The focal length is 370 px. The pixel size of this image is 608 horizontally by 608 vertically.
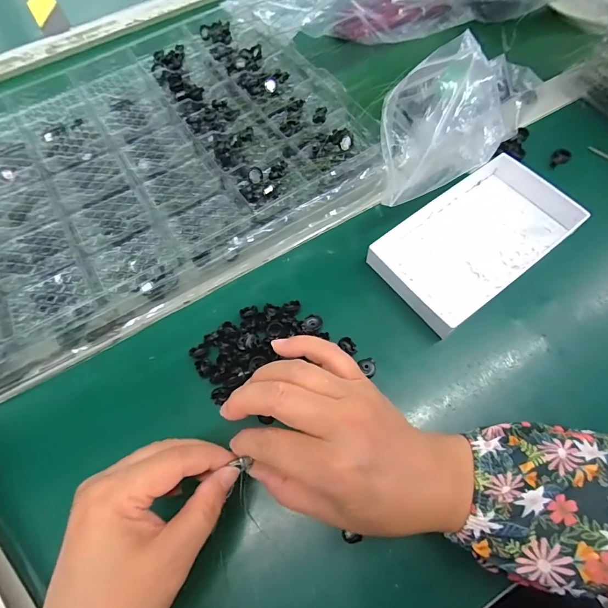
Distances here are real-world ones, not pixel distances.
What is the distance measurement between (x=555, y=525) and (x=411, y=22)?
0.590 m

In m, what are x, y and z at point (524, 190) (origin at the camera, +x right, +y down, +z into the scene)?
(0.216, -0.111, 0.366)

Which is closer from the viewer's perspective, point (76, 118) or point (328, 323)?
point (328, 323)

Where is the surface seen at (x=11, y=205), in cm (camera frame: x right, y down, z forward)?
(-28.0, -9.4, 35.8)

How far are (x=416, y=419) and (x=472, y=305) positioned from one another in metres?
0.107

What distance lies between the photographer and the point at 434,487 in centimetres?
20.4

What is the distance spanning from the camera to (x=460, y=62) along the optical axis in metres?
0.303

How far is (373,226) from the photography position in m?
0.368

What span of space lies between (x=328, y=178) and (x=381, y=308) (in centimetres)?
13.1

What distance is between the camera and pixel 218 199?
0.347 metres

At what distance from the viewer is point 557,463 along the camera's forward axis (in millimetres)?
218

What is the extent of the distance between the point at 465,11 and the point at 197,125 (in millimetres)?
405

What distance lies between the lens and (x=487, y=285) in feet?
1.075

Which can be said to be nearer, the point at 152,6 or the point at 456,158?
the point at 456,158

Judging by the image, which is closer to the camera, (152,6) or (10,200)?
(10,200)

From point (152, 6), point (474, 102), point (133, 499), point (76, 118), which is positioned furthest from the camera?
point (152, 6)

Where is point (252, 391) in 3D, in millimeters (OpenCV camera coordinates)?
(-28, 48, 204)

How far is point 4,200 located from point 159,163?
150 mm

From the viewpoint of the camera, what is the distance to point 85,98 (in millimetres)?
425

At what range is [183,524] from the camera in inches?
7.62

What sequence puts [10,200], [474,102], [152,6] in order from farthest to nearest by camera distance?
[152,6], [10,200], [474,102]

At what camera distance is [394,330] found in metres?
0.317

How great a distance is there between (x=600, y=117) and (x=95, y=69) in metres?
0.571
